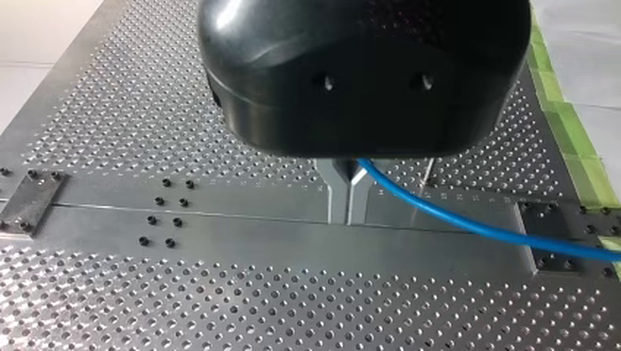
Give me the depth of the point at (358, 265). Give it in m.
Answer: Approx. 0.502 m
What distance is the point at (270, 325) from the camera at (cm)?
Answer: Approx. 45.3 cm
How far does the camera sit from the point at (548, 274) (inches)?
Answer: Approx. 19.6 in
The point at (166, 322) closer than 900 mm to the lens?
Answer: Yes
